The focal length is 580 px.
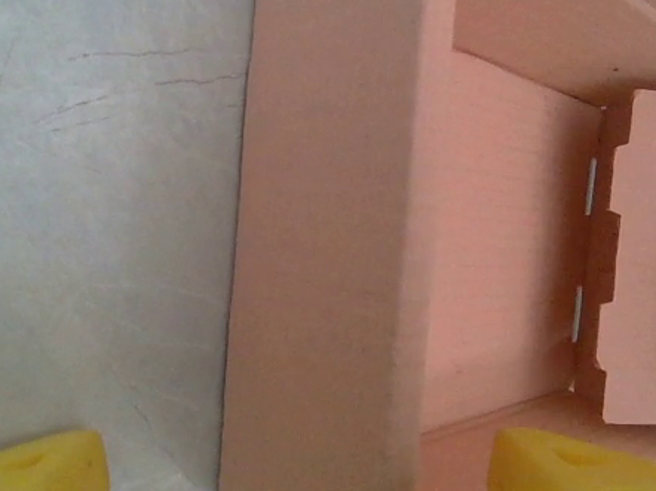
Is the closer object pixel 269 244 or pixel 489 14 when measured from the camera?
pixel 269 244

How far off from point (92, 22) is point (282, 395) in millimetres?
64

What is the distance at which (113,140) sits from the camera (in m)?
0.09

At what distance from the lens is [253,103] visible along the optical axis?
101 millimetres

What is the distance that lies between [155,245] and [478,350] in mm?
102

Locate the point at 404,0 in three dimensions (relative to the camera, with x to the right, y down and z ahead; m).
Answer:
(0.010, -0.031, 0.074)

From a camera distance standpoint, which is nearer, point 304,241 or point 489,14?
point 304,241

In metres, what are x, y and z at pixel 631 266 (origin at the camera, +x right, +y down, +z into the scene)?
(0.087, 0.006, 0.172)

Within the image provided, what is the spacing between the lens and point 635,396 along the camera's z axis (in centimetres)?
17.1

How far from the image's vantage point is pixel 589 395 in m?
0.19

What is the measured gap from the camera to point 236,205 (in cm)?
10.6

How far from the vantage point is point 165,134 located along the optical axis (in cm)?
9.5

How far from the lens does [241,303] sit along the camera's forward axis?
0.336ft

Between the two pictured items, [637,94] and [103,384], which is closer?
[103,384]

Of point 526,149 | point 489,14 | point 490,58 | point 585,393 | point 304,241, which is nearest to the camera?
point 304,241

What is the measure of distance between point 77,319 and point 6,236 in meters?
0.02

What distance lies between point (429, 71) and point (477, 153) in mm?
83

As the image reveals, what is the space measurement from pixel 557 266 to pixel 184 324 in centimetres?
12.9

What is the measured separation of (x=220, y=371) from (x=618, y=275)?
0.402ft

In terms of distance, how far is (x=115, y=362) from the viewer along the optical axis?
9.3 centimetres

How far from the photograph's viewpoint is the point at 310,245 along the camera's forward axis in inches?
3.44

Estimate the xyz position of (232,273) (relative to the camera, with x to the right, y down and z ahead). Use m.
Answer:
(-0.018, 0.005, 0.107)

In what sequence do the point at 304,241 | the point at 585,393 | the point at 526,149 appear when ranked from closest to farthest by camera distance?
the point at 304,241 < the point at 526,149 < the point at 585,393
